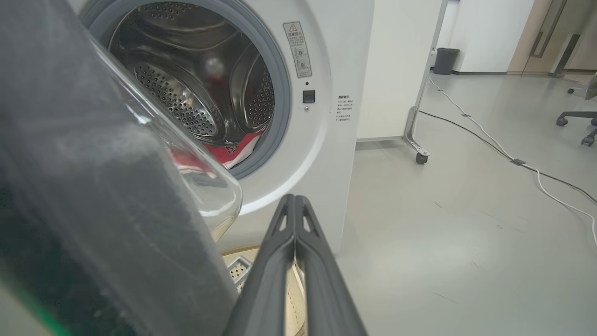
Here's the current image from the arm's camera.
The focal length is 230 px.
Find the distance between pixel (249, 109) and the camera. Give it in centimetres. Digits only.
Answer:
71.0
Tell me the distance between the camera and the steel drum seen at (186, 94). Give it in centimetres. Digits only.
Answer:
62.1
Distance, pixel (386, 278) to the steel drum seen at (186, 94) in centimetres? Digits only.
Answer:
74.0
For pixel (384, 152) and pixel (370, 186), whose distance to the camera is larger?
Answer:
pixel (384, 152)
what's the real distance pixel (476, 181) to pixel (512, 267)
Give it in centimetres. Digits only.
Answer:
46.3
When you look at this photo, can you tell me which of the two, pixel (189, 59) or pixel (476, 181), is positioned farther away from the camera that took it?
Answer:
pixel (476, 181)
